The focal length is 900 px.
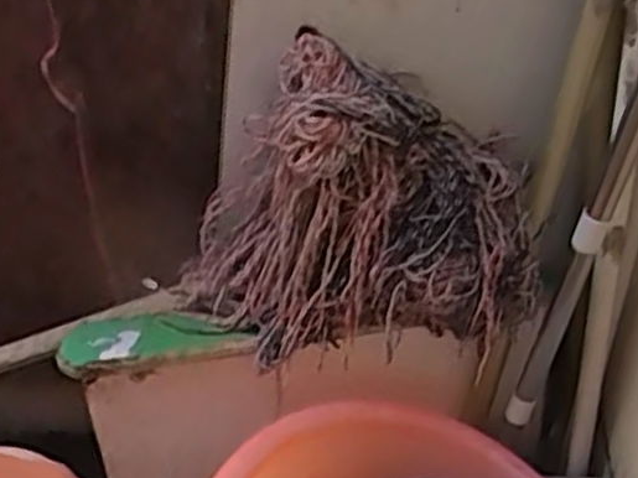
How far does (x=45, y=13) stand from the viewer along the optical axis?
0.896 m

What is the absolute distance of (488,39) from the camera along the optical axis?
83.4 cm

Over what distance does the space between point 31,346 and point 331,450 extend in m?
0.389

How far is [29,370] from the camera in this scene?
109.1 cm

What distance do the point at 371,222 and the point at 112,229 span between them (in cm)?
38.0

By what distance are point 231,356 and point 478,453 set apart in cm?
28.5

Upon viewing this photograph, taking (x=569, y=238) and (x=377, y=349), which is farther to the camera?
(x=377, y=349)

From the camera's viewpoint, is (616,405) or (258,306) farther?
(616,405)

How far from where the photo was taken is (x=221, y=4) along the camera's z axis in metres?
0.872

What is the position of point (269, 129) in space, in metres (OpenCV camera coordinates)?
(-0.044, -0.097, 0.796)

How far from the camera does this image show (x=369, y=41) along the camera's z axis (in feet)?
2.793

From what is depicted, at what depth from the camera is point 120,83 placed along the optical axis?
95.9 centimetres

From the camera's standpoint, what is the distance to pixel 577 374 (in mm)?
989

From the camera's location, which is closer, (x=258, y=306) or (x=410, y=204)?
(x=410, y=204)

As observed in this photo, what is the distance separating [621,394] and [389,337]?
0.287m

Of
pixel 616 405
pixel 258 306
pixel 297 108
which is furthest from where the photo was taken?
pixel 616 405

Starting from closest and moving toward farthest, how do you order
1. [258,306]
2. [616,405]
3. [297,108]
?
1. [297,108]
2. [258,306]
3. [616,405]

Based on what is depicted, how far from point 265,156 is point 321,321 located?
169mm

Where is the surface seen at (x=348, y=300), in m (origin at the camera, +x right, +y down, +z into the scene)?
(0.028, 0.058, 0.852)

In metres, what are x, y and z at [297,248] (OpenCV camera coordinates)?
(-0.020, 0.009, 0.844)

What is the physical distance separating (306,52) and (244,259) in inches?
9.32

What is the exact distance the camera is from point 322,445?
91.1cm

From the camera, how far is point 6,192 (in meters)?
1.042
